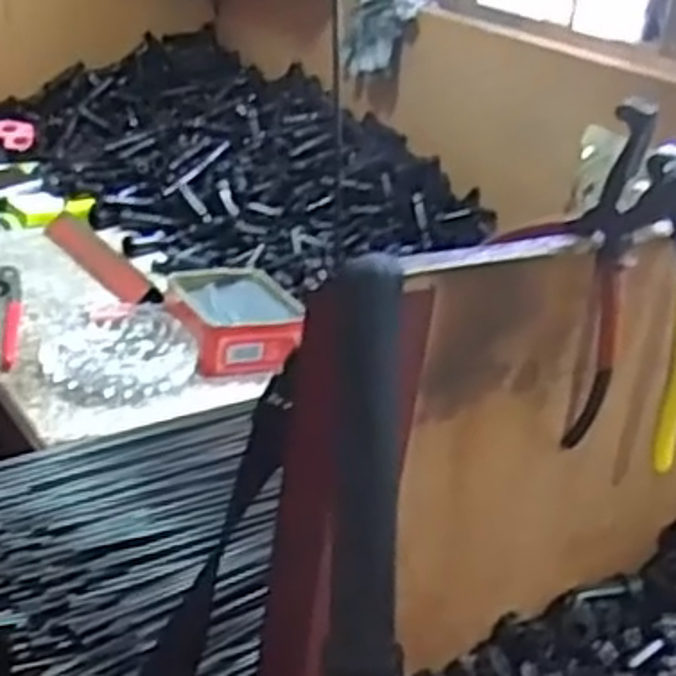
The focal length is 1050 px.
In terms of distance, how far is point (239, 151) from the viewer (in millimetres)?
1344

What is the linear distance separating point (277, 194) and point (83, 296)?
30.4cm

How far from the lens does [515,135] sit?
47.81 inches

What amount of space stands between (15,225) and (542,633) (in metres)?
0.856

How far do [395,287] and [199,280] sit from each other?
650 mm

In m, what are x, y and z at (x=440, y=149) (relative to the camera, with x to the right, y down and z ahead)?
(0.129, -0.239, 1.329)

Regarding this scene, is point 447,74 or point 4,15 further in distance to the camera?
point 4,15

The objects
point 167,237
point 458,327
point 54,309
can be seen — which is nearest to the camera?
point 458,327

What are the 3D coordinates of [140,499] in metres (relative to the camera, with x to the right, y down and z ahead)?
(-0.136, 0.111, 0.723)

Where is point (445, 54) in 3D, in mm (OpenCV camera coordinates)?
(133, -351, 1291)

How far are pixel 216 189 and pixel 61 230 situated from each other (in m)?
0.195

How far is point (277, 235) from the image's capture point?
3.979 feet

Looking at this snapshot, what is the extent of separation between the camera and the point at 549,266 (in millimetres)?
475

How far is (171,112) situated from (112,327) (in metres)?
0.622

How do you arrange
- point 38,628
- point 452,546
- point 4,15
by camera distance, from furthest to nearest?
1. point 4,15
2. point 38,628
3. point 452,546

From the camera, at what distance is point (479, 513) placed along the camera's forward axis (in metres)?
0.528

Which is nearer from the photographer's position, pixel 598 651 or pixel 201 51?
pixel 598 651

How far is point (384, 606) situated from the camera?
40.8 cm

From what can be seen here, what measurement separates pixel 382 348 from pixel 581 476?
0.209 meters

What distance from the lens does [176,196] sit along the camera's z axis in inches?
50.14

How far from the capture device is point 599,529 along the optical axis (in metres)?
0.602

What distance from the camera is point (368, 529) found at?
0.403 meters
